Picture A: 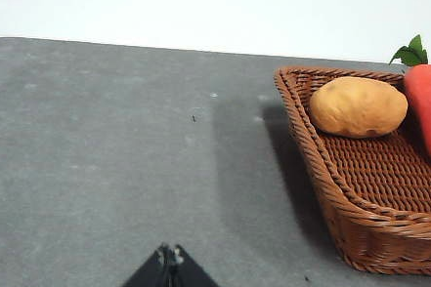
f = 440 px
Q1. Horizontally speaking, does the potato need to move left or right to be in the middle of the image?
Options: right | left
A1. left

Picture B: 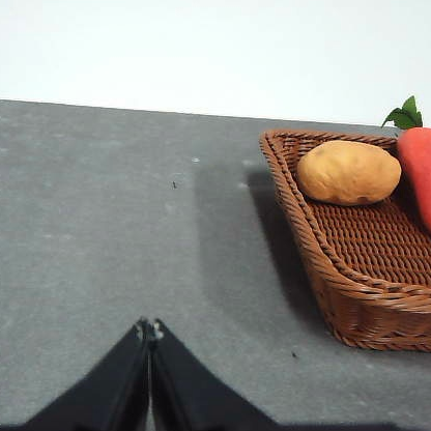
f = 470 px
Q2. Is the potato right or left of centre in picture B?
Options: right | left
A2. right

